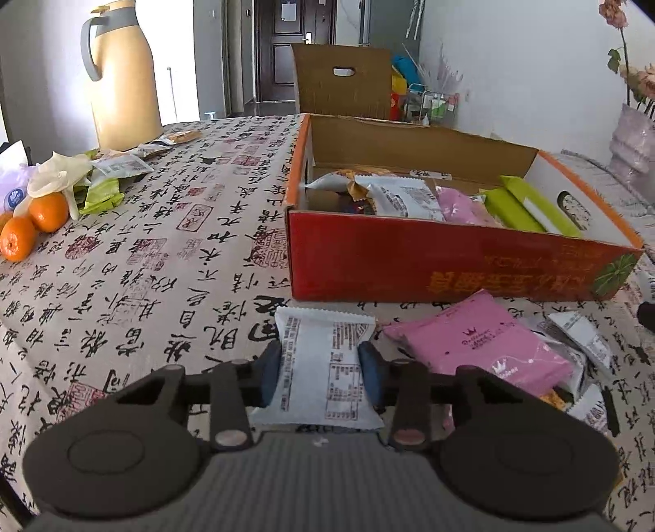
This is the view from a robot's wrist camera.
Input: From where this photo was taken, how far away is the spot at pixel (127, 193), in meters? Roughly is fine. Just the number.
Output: 0.32
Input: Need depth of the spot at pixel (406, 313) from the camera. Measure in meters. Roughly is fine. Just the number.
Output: 0.20
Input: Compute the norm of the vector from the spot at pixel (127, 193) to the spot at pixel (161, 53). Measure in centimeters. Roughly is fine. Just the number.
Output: 259
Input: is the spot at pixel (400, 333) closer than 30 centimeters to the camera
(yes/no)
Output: yes
